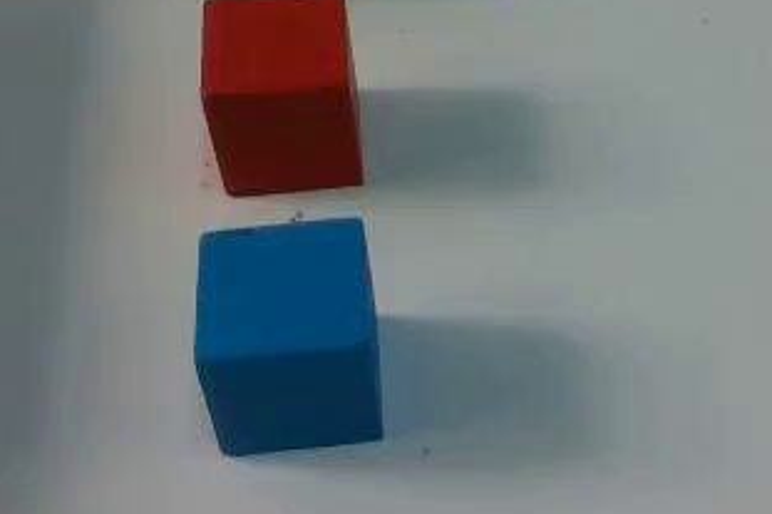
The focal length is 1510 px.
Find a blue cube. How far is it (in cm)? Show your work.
Location: (289, 331)
Endpoints: (274, 227), (296, 447)
Size in pixels = √((296 - 274)² + (447 - 227)²) = 221 px
True size ≈ 6.6 cm
Depth = focal length · true size / size in pixels = 1510 · 6.6 / 221 = 45.1 cm
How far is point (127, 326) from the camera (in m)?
0.484
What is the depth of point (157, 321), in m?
0.484
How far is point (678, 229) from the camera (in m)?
0.495
